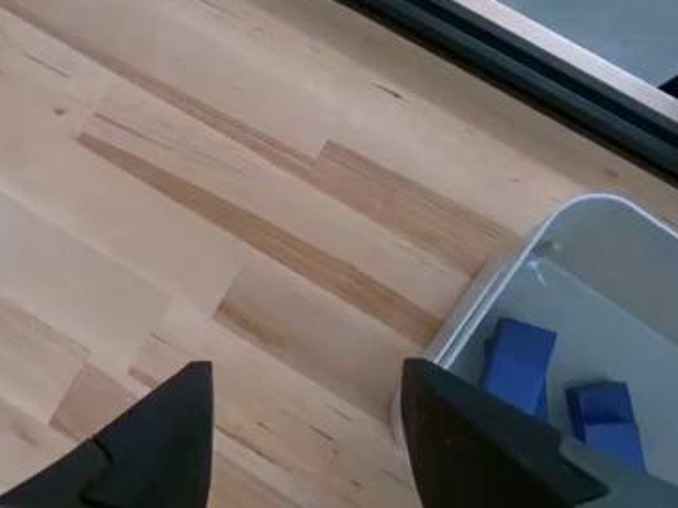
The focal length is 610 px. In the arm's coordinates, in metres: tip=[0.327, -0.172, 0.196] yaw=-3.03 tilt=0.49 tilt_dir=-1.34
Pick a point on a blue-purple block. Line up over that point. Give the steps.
Blue-purple block: at (520, 343)
Where the gripper would land: (304, 368)
Gap right in the image ≈ 0.101 m
Gap up in the image ≈ 0.012 m
Image right, in the arm's axes = (cos(yaw), sin(yaw)) = (cos(-3.03), sin(-3.03)) = (-0.994, -0.111)
Image up, in the arm's axes = (-sin(yaw), cos(yaw)) = (0.111, -0.994)
Move = gap right × image right + gap up × image up = 0.101 × (-0.994, -0.111) + 0.012 × (0.111, -0.994) = (-0.099, -0.023) m
Target = tip + move = (0.327, -0.172) + (-0.099, -0.023) = (0.228, -0.195) m
Length of the move = √((-0.099)² + (-0.023)²) = 0.102 m
Already lined up (within 0.02 m)? 0.102 ≥ 0.02, so no
